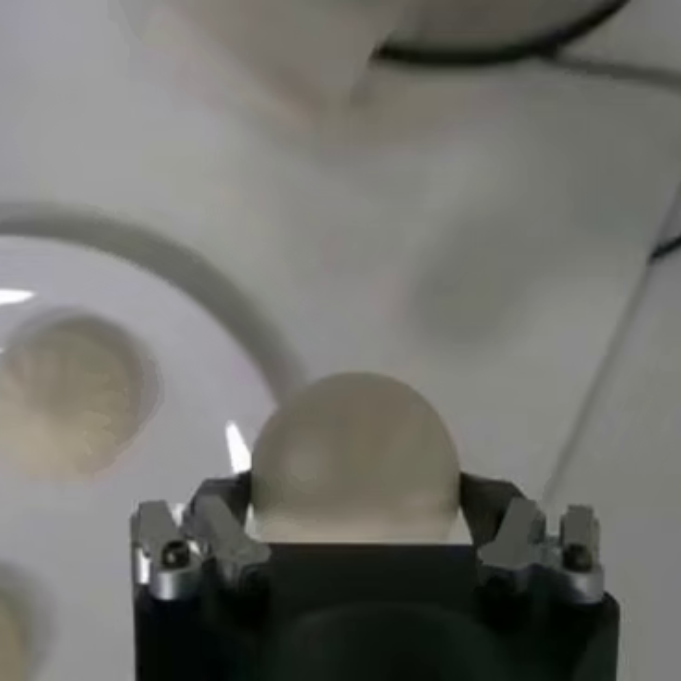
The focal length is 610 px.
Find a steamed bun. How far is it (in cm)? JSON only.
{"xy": [63, 382], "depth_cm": 37.3}
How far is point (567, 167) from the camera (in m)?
0.47
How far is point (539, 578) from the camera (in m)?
0.15
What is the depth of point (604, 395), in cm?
48.3
